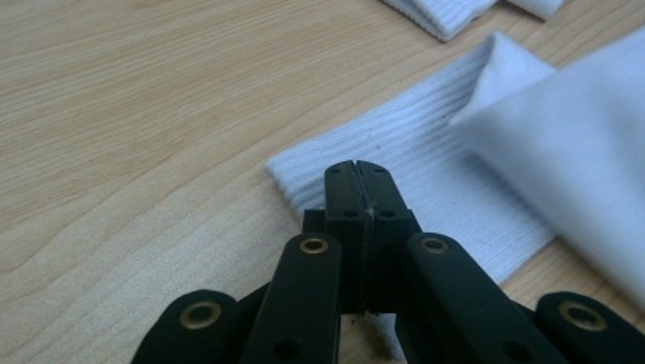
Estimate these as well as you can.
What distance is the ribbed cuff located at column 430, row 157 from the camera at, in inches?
4.4 inches
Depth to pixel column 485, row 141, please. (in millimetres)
108 millimetres
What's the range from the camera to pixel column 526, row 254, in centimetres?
10.1 centimetres
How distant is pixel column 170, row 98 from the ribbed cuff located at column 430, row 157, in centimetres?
10.5 centimetres
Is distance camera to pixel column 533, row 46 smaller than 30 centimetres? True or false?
True
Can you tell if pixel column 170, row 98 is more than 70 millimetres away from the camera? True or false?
True
